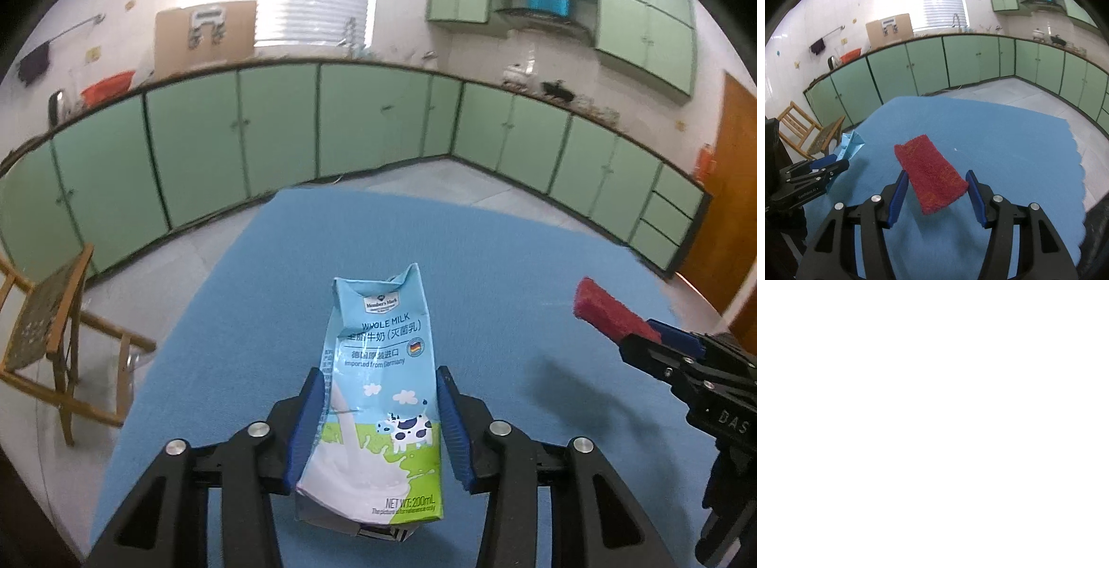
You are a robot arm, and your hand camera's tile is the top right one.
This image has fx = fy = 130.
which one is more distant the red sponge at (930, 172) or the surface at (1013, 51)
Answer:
The surface at (1013, 51), I'd say.
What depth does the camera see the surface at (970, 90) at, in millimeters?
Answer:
About 1595 millimeters from the camera.
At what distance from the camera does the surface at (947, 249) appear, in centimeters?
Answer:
Looks like 11.5 centimeters.
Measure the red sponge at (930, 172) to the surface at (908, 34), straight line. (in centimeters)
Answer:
Straight line: 169.0 centimeters.
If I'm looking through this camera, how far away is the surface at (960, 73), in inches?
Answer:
The surface at (960, 73) sits about 59.7 inches away.
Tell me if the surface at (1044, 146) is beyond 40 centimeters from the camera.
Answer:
No.
